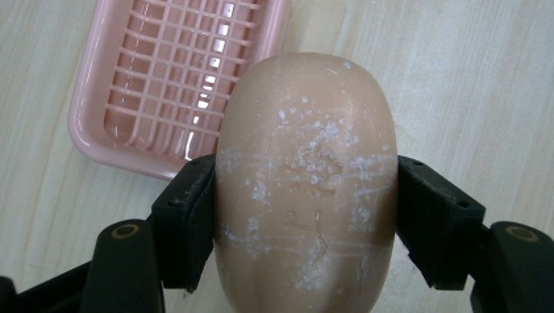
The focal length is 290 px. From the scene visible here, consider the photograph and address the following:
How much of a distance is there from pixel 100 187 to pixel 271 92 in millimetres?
136

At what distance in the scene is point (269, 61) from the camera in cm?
8.4

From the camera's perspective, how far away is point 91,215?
0.163 m

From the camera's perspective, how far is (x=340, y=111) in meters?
0.075

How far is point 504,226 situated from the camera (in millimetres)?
66

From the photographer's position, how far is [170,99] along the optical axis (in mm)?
149

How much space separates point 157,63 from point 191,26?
26mm

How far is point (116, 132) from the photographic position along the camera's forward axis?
0.472 feet

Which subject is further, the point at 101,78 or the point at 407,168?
the point at 101,78

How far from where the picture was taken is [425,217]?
0.249 feet

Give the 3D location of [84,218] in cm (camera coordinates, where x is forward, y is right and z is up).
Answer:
(16.3, -11.0, -3.6)

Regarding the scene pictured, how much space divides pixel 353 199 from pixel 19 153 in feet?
0.627

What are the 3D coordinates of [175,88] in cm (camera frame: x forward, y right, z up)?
(14.9, -5.3, 3.5)

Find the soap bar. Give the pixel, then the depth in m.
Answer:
(308,176), 0.074 m

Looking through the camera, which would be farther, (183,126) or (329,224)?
(183,126)

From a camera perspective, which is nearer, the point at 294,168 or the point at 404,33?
the point at 294,168

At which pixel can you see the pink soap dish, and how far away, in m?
(176, 78), 0.149 m

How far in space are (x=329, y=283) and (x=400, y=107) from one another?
0.394ft

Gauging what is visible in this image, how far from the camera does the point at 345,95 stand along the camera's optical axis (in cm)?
7.6
